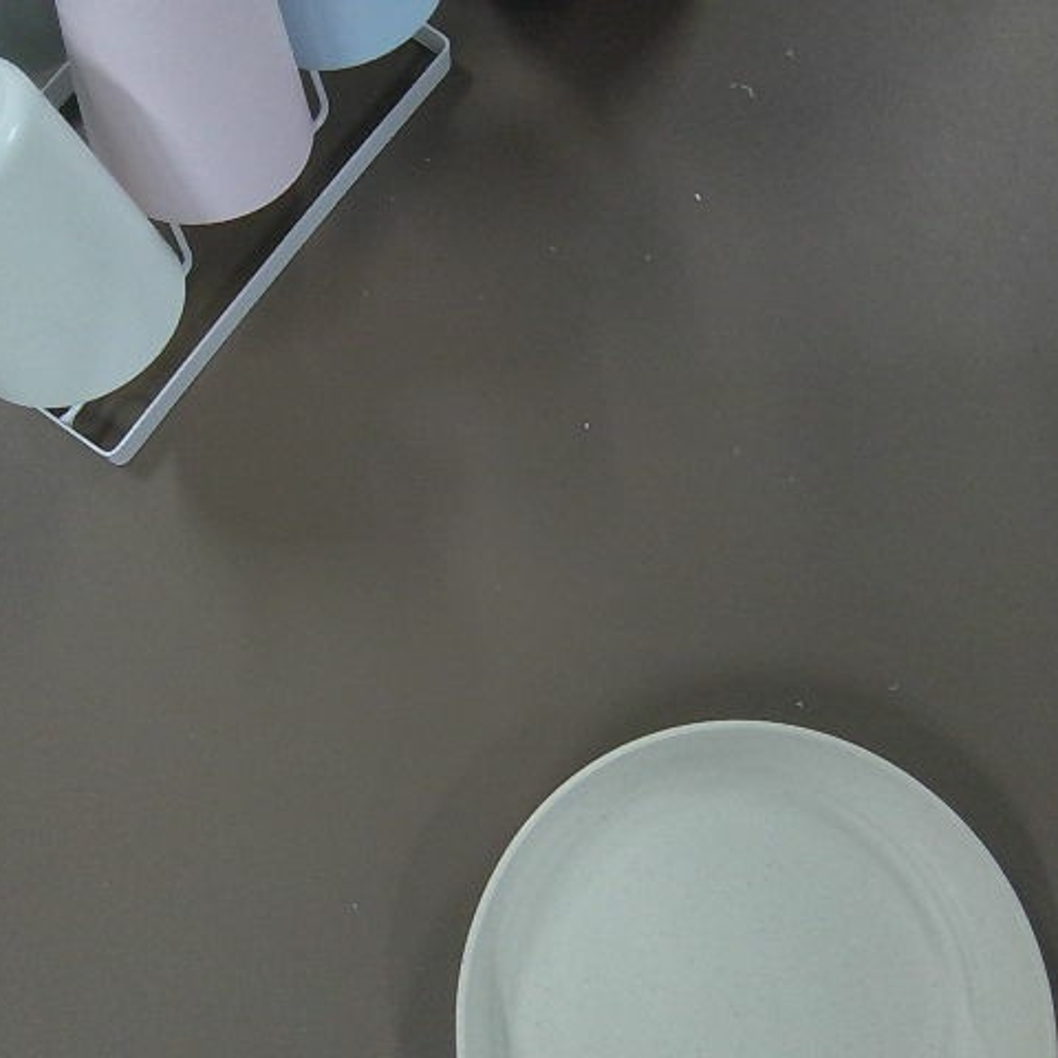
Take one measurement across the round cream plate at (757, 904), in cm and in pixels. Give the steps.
Actual span ≈ 18.3 cm
Opposite edges: (486, 889), (1012, 889)
Span in the image = 1012 - 486 = 526 px
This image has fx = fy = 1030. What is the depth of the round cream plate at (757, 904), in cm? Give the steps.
Depth = focal length · actual span / span in the image = 1030 · 18.3 / 526 = 35.8 cm
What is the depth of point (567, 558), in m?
0.401
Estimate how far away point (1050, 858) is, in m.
0.373
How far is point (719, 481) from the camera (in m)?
0.405
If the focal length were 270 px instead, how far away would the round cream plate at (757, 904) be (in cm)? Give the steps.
Depth = focal length · actual span / span in the image = 270 · 18.3 / 526 = 9.4 cm
